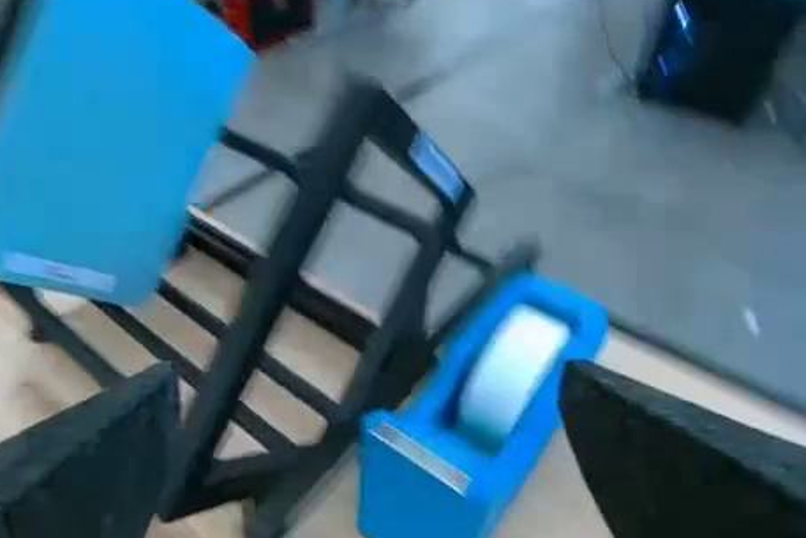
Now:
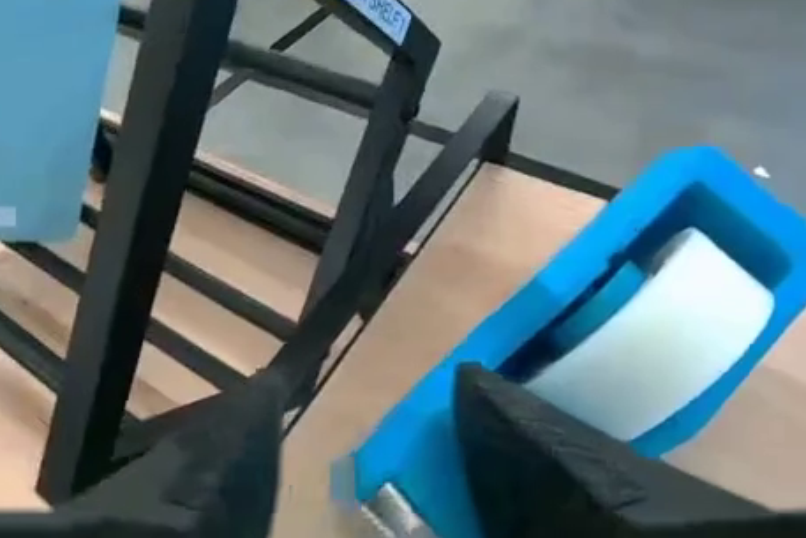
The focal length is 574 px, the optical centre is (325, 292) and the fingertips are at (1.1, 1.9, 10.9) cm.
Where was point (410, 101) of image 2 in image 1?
[451, 237]
